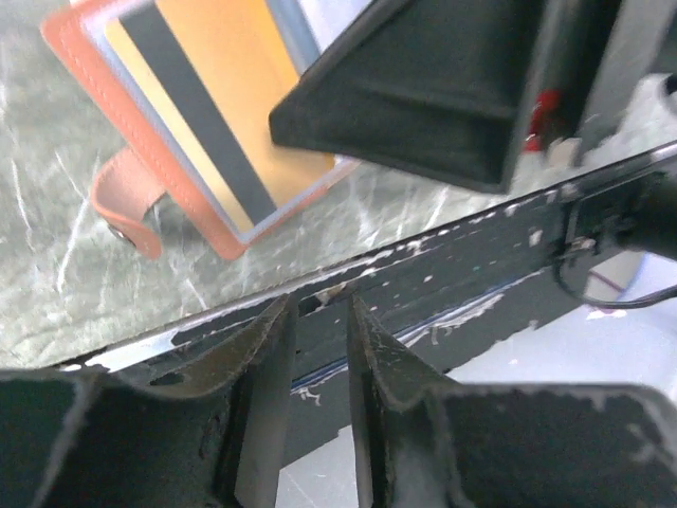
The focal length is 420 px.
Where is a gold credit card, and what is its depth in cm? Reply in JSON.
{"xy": [209, 64], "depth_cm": 14.6}
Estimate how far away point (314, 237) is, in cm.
20.5
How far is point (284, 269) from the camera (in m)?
0.203
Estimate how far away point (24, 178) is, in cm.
13.8
